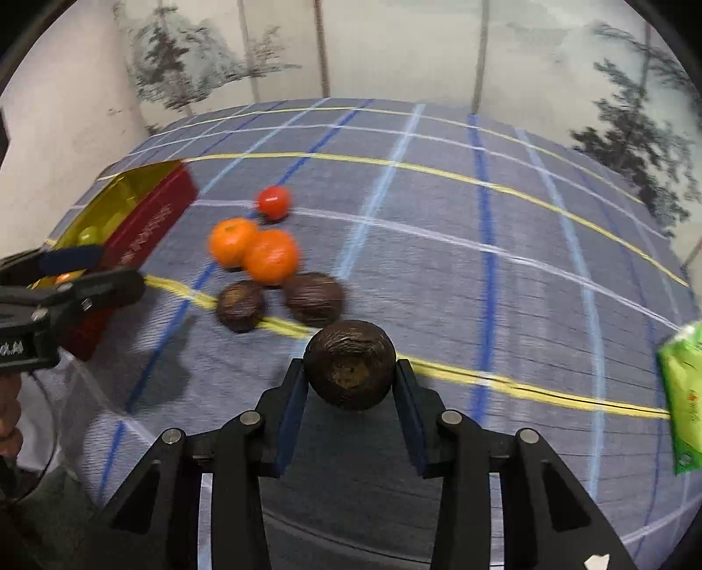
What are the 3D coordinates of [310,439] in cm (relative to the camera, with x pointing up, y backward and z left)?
(-7.4, -12.6, 2.0)

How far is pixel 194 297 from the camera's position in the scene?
0.181 m

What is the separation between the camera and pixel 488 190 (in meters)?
0.243

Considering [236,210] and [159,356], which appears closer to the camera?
[159,356]

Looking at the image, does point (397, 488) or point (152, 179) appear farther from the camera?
point (152, 179)

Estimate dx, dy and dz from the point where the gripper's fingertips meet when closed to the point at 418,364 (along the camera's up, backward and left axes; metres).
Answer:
(-0.001, -0.017, -0.038)

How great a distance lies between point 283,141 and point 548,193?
365mm

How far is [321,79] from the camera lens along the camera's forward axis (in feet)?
2.271

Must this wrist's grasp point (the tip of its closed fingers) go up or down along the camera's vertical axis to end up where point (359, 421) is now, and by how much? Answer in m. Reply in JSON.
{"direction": "down", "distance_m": 0.028}

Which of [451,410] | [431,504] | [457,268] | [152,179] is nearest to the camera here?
[451,410]

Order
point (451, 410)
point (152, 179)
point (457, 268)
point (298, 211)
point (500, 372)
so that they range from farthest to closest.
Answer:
1. point (152, 179)
2. point (298, 211)
3. point (457, 268)
4. point (500, 372)
5. point (451, 410)

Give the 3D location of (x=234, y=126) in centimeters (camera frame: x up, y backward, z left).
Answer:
(34.1, -41.9, 22.8)

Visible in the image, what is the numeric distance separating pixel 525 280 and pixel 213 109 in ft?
5.115

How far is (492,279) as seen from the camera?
0.177 m

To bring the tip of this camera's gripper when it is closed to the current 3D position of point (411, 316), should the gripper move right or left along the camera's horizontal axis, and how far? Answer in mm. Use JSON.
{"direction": "right", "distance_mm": 37}

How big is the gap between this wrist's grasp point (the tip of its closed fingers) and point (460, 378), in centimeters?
6.3

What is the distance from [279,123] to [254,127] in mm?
48

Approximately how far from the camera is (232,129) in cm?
40.5

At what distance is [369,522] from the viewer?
9.8 cm

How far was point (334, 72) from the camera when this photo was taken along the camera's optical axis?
2.143 ft

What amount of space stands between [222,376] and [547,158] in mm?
520

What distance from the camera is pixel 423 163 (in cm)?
27.4

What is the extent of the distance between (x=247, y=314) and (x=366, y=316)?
0.072 metres

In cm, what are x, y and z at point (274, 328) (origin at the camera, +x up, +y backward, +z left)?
(-1.9, -16.4, 4.7)

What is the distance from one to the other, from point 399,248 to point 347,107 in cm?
39.6

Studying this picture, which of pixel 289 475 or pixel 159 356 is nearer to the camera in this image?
pixel 289 475

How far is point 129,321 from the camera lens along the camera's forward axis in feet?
0.562
